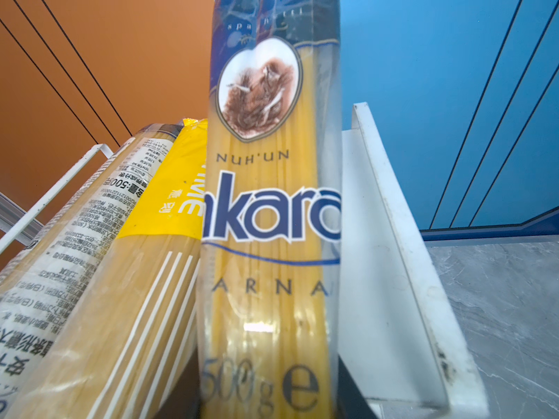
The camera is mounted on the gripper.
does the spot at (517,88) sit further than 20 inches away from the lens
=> no
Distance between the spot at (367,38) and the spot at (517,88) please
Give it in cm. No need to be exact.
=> Estimated: 21 centimeters.
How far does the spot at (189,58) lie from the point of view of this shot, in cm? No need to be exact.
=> 30 centimeters from the camera.
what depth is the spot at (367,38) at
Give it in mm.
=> I'd estimate 279 millimeters.
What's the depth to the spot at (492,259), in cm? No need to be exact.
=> About 47 centimeters.
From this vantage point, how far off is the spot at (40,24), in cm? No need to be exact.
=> It's about 28 centimeters away.
